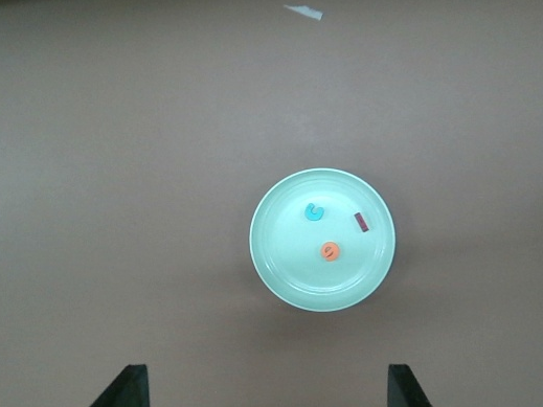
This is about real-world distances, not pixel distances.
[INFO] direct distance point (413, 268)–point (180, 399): 399 mm
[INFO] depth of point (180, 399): 608 mm
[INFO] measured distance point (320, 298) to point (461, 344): 215 mm
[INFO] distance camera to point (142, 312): 608 mm
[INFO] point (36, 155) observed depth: 615 mm
